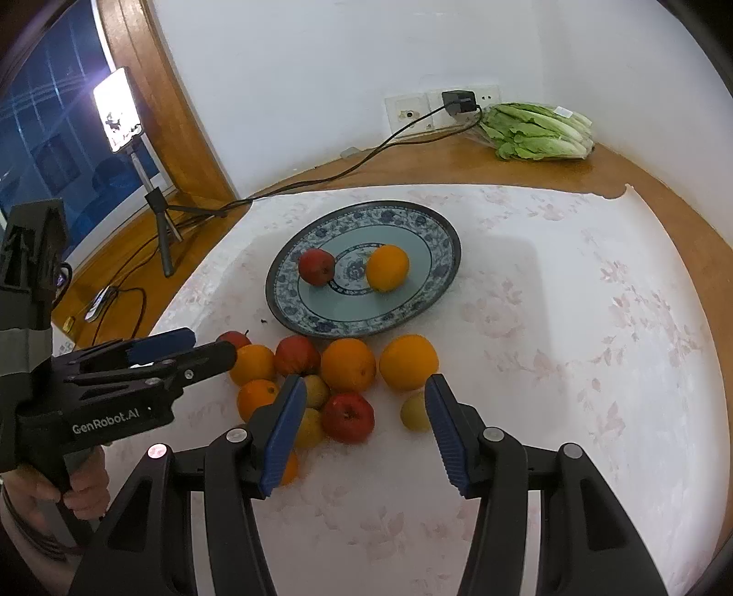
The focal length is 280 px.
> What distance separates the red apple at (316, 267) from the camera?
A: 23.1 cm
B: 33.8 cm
A: 23.1 cm
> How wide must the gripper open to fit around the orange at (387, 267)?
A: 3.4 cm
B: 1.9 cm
A: 3.4 cm
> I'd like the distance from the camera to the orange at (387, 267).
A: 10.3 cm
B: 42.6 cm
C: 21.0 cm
C: 21.0 cm
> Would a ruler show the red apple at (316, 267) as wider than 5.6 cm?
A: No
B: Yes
A: No
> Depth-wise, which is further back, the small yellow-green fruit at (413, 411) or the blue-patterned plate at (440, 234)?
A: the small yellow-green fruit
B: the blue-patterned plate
B: the blue-patterned plate
